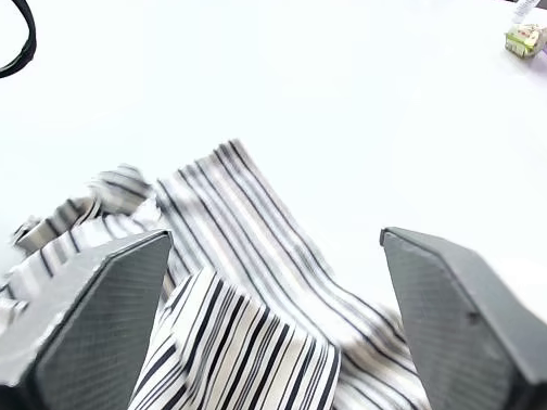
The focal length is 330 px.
Seen from the camera, the surface at x=107, y=231 lies at a depth of 9.1 inches.
Of the surface at x=55, y=169 and the surface at x=480, y=297, the shallower in depth is the surface at x=480, y=297.
The distance separating the surface at x=81, y=240 and the surface at x=542, y=39 is roughly 29.7 inches.
Relative to the camera, the surface at x=129, y=342 sits at a depth of 3.0 inches.
Depth-wise, of the surface at x=542, y=39 and the surface at x=81, y=240, the nearer is the surface at x=81, y=240.
